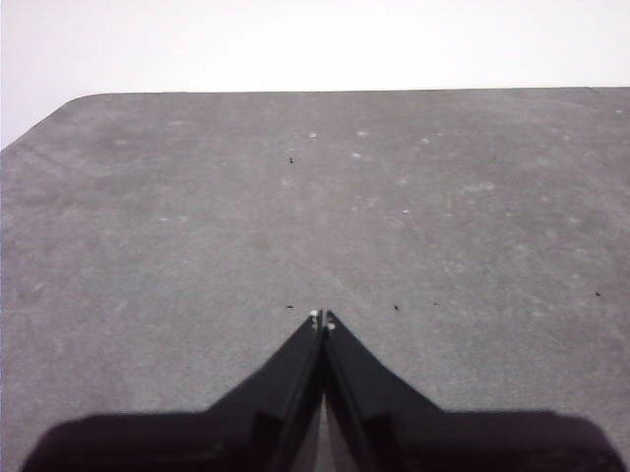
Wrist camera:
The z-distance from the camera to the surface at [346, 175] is 0.485 meters.
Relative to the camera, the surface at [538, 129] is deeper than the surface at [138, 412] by 0.363 meters.
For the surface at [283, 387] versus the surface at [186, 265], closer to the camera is the surface at [283, 387].
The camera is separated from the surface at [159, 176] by 0.479 meters.
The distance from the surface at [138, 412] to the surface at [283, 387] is 0.193 meters.
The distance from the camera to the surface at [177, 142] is 0.561 meters.
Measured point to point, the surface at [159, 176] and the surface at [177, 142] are 0.098 meters apart.
